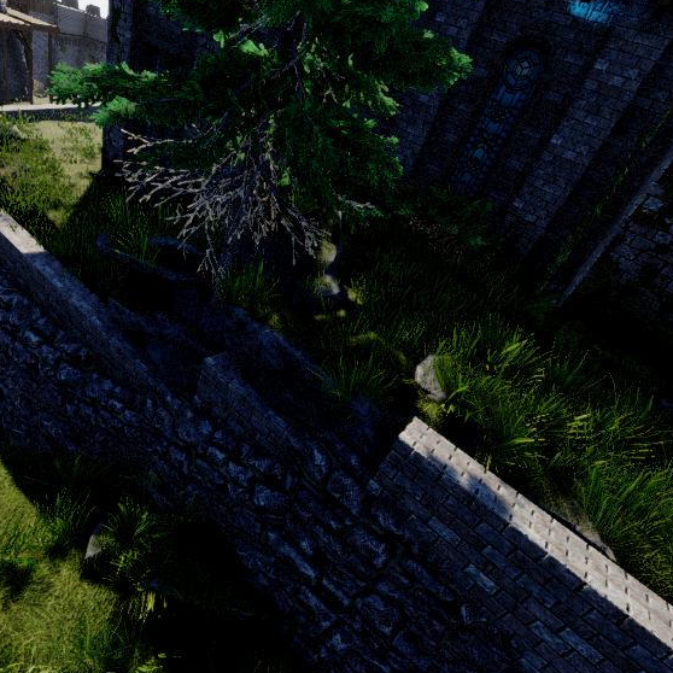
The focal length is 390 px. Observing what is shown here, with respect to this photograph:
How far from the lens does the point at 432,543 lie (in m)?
4.39

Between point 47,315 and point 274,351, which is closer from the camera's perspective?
point 274,351

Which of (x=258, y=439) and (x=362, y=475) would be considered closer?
(x=362, y=475)

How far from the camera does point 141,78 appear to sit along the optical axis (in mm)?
4732

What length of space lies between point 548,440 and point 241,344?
4280 mm

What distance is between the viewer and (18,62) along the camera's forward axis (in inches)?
1225

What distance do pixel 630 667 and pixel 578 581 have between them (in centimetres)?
85

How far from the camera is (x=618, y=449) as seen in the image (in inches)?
200

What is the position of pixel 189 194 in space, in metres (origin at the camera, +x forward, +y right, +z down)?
(10.82, -4.18, -4.02)

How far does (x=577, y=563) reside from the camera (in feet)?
12.1

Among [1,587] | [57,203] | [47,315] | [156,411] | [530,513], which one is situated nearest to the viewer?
[530,513]

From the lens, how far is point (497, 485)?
13.7 feet

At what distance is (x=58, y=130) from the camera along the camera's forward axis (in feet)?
52.8

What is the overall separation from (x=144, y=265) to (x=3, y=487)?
425cm

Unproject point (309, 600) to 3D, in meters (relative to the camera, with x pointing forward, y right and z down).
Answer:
(5.31, -0.38, 3.59)

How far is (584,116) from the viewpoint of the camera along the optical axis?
27.4ft

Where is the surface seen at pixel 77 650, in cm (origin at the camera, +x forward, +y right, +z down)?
(439, -294, 357)

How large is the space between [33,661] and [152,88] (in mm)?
6654

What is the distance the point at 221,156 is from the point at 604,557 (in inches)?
276

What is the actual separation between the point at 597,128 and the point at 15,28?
38188 mm

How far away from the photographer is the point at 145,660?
15.8ft

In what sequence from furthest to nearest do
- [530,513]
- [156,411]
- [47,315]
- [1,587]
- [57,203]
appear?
[57,203] → [47,315] → [156,411] → [1,587] → [530,513]

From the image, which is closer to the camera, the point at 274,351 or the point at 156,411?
the point at 274,351
